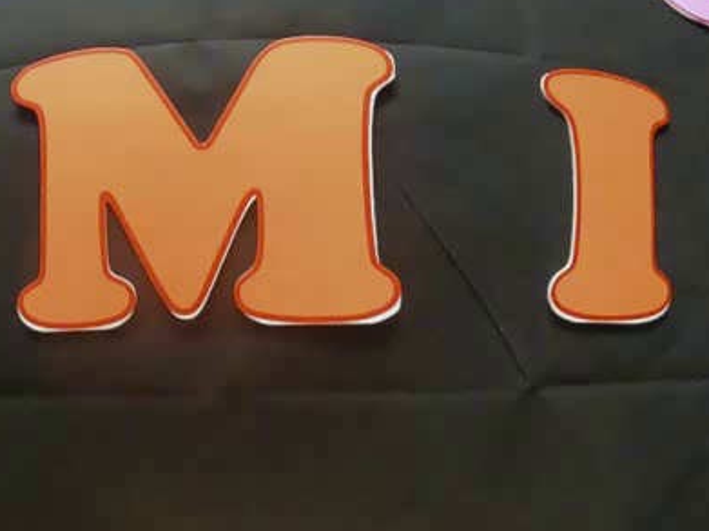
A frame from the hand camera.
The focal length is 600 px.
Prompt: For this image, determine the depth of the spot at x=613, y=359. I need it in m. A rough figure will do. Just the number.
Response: 0.58

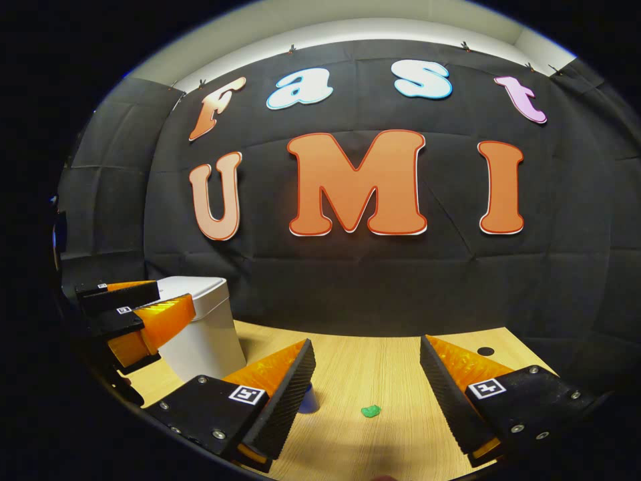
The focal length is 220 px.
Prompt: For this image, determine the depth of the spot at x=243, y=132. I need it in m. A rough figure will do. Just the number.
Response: 0.64

